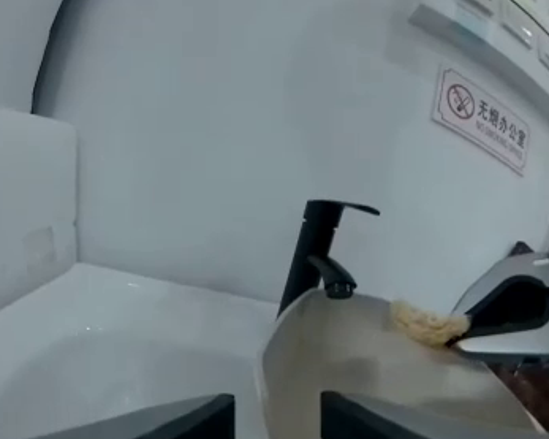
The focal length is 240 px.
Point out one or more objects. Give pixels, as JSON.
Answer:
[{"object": "pan", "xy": [439, 376]}]

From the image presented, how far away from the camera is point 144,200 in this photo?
358mm

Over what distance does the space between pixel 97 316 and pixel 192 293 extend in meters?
0.139

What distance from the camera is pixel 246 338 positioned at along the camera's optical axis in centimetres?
28.1

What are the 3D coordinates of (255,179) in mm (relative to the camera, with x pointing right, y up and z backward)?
(-28, 59, -363)

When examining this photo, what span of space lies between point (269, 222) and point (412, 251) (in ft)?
0.827

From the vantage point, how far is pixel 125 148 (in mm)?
350

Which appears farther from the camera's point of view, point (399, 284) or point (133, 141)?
point (399, 284)

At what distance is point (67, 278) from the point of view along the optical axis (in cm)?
29.1

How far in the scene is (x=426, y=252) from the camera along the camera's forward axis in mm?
383

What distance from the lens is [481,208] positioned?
0.379 metres

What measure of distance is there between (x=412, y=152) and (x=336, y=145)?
130mm

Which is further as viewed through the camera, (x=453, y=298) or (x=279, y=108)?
(x=453, y=298)

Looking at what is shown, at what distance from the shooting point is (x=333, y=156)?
36.6 centimetres

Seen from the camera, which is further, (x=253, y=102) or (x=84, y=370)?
(x=253, y=102)

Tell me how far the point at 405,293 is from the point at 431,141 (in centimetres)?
27.1

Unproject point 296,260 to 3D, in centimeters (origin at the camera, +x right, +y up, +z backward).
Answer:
(2.6, -4.7, -27.4)

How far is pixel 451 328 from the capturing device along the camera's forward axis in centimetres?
14.5
